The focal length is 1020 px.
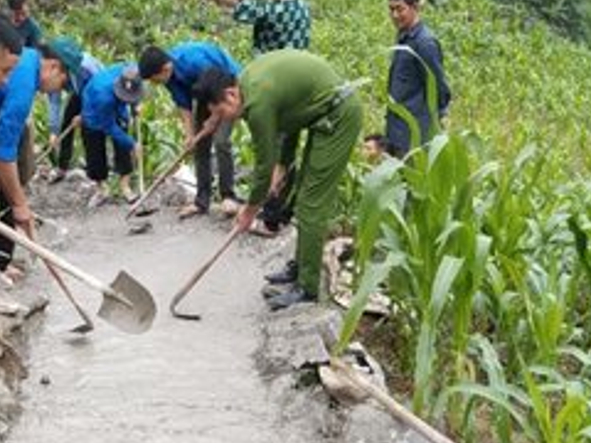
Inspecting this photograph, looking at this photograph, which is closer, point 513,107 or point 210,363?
point 210,363

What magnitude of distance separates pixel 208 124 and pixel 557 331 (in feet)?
8.20

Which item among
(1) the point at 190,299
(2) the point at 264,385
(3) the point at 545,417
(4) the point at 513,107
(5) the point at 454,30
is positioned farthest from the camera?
(5) the point at 454,30

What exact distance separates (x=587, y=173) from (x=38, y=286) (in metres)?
7.77

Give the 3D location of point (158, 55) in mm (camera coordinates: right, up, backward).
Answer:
(-778, 948, -5780)

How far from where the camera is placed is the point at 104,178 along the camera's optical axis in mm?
7206

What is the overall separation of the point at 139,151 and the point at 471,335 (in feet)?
12.0

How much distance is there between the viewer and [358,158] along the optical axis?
6.53 metres

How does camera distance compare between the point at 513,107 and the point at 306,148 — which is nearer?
the point at 306,148

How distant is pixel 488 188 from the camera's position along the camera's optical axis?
5368mm

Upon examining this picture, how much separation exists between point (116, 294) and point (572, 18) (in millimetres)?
32944

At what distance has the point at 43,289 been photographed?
5.42 metres

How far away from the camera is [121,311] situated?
4.43 metres

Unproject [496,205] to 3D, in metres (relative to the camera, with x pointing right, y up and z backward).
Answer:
(0.81, 0.07, -4.36)

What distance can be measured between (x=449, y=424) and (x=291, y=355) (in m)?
0.79

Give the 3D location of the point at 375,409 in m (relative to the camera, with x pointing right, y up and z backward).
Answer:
(0.29, -0.71, -3.95)

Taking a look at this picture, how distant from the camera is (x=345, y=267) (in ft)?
17.8

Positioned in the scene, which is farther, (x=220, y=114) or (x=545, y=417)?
(x=220, y=114)

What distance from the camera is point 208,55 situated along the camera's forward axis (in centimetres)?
600

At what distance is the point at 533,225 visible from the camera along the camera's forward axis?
500 centimetres

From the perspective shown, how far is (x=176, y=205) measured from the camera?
698cm

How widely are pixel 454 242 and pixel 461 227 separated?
118mm

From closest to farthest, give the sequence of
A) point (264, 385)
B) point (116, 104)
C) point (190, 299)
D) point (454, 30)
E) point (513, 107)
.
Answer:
point (264, 385) → point (190, 299) → point (116, 104) → point (513, 107) → point (454, 30)
